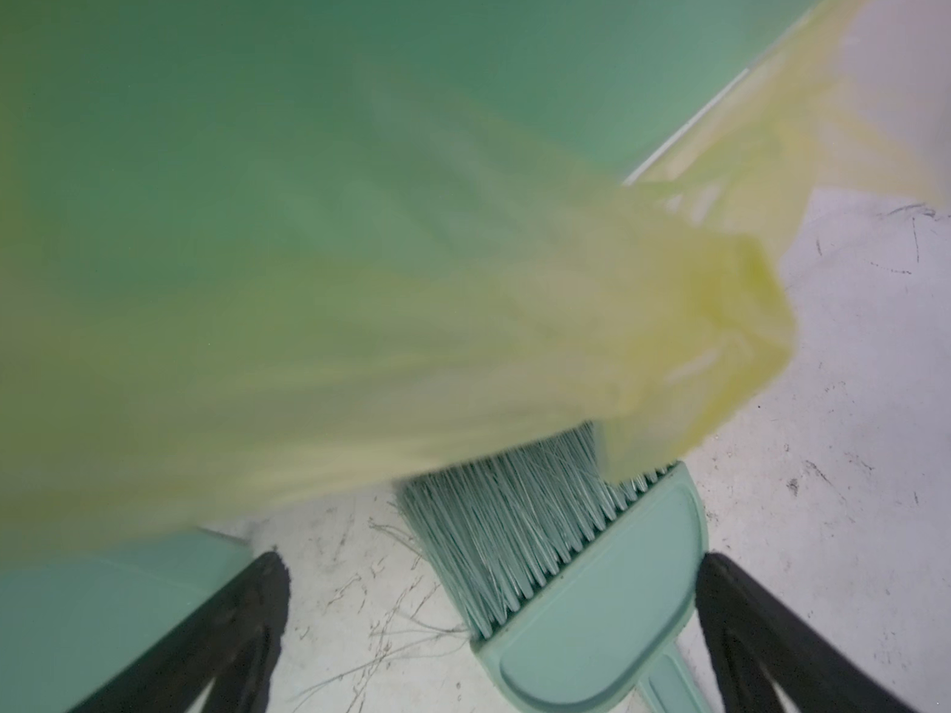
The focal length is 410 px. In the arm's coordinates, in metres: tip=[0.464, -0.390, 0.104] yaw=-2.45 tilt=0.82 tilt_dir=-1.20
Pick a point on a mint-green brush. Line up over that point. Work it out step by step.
Mint-green brush: at (594, 591)
Going straight down, the gripper lands at: (430, 541)
Error right in the picture: about 0.072 m
Error up in the picture: about -0.022 m
Picture right, in the arm's axes = (cos(yaw), sin(yaw)) = (cos(-2.45), sin(-2.45)) = (-0.770, -0.638)
Picture up, in the arm's axes = (-sin(yaw), cos(yaw)) = (0.638, -0.770)
Move = error right * picture right + error up * picture up = 0.072 * (-0.770, -0.638) + (-0.022) * (0.638, -0.770) = (-0.069, -0.029) m
Target = tip + move = (0.464, -0.390) + (-0.069, -0.029) = (0.395, -0.419) m
Length of the move = sqrt((-0.069)^2 + (-0.029)^2) = 0.075 m
Lined up before moving (within 0.02 m)? 0.075 >= 0.02, so no
